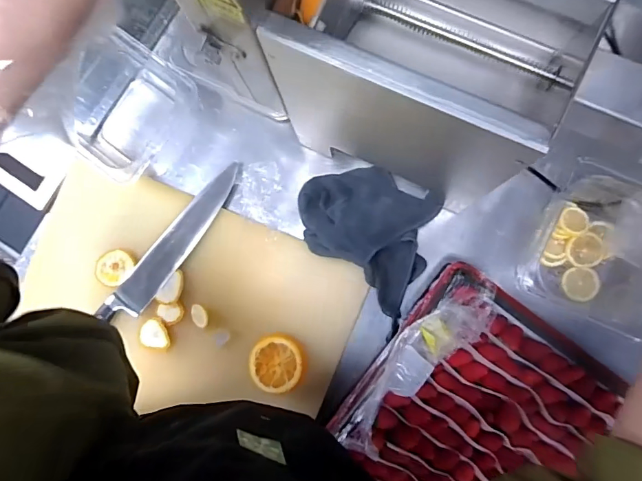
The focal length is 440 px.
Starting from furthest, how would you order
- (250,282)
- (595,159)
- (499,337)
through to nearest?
(250,282) → (499,337) → (595,159)

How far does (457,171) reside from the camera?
0.577m

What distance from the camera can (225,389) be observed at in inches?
22.76

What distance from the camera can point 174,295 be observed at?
1.967 feet

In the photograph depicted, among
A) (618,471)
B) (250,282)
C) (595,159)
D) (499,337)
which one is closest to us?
(618,471)

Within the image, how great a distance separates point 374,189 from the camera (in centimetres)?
58.5

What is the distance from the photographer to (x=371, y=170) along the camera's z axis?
1.957ft

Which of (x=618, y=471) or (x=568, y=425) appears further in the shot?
(x=568, y=425)

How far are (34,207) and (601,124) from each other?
732 millimetres

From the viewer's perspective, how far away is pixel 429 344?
1.684ft

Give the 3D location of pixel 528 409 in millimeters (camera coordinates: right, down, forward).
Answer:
(257, 210, 537)

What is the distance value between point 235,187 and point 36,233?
0.309 m

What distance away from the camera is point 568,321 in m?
0.550

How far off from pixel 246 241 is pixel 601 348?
0.471 m

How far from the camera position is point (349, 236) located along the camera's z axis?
568 millimetres

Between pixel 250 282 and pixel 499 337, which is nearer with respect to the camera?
pixel 499 337

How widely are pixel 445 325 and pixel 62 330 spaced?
1.263ft

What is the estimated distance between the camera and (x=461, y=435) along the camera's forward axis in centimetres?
52.5

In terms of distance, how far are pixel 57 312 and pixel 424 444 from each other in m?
0.451

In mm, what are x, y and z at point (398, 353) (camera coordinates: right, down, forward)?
(94, 138, 529)

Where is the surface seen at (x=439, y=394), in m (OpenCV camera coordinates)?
(0.150, 0.197, 0.551)

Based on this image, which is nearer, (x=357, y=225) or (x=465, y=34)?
(x=465, y=34)

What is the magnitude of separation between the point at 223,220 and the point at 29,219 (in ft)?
0.934
